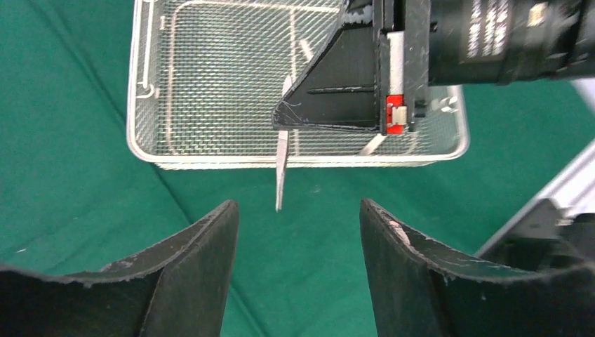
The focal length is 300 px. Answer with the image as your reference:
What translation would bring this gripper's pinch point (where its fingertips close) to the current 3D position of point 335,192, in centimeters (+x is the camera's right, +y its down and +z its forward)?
(4.2, 0.9, 21.7)

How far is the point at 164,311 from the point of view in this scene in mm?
67

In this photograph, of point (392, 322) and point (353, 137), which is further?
point (353, 137)

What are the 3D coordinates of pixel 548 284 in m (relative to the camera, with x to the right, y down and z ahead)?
(0.032, 0.015, 0.039)

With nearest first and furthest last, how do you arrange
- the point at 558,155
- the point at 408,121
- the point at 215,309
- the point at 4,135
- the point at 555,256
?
the point at 215,309 < the point at 408,121 < the point at 555,256 < the point at 4,135 < the point at 558,155

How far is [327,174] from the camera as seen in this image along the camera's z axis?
37.0 centimetres

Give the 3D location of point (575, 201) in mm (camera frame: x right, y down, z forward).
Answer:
(376, 44, 413)

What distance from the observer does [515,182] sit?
0.406 metres

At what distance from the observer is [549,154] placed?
0.423 metres

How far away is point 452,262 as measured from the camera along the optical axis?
0.074 meters

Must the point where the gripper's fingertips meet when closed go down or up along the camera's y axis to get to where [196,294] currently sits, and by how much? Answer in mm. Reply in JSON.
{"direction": "down", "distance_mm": 18}

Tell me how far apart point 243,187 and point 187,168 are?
6.5cm

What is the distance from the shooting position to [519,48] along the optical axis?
0.132 m

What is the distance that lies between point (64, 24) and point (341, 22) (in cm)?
37.2

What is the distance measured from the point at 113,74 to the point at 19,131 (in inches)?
4.54

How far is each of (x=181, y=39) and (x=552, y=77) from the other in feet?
1.227

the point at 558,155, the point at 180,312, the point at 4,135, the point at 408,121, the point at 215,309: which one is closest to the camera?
the point at 180,312

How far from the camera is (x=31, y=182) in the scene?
1.053ft

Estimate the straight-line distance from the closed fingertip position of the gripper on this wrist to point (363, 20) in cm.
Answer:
10.4

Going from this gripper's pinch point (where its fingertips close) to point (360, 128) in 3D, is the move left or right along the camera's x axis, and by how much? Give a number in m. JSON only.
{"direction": "right", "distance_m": 0.036}

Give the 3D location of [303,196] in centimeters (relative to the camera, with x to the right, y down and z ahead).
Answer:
(0.1, 3.2, 36.0)

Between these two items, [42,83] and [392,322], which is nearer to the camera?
[392,322]

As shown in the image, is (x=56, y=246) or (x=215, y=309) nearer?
(x=215, y=309)

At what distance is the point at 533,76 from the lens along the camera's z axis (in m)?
0.141

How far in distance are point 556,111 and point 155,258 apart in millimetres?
555

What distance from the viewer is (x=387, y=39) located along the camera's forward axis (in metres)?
0.145

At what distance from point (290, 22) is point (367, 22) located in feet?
0.892
